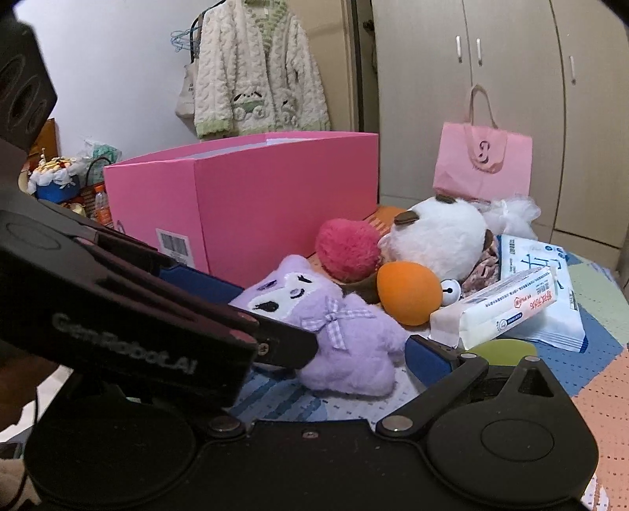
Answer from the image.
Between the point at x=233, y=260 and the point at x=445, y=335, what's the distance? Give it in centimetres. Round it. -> 15 centimetres
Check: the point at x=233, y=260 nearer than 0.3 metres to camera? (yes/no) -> yes
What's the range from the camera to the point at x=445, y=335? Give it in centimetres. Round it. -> 15 centimetres
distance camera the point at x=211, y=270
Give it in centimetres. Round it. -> 19 centimetres
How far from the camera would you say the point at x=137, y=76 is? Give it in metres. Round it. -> 1.03 metres
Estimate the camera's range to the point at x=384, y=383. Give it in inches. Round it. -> 5 inches
